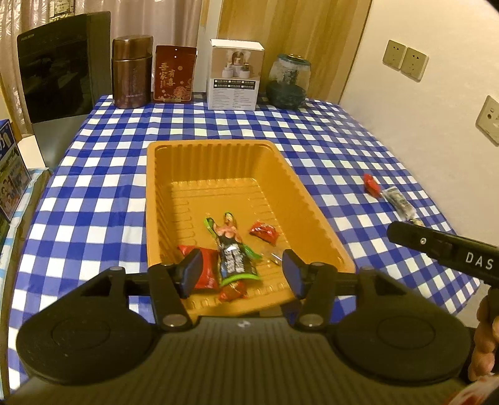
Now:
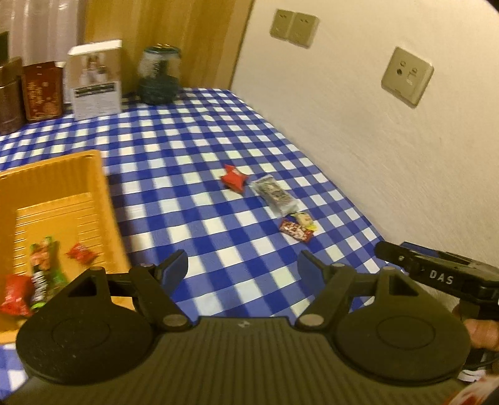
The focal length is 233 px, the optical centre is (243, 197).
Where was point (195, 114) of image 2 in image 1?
[321, 123]
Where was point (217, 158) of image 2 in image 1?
[352, 166]
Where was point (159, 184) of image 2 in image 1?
[315, 181]
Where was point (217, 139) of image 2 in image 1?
[347, 149]
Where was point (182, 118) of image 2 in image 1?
[312, 126]
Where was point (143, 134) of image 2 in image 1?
[285, 134]
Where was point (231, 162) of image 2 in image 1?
[363, 172]
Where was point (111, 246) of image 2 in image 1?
[321, 226]
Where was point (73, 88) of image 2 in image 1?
[213, 78]
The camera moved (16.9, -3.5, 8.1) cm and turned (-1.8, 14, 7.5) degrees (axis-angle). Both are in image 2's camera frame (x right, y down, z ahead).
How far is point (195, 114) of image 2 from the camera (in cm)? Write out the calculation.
Match in image 1: (321, 123)
Lens distortion: too large to triangulate
Depth ≈ 58.8 cm
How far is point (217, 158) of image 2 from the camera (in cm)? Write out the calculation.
Match in image 1: (352, 166)
Lens distortion: too large to triangulate
Depth ≈ 46.7 cm
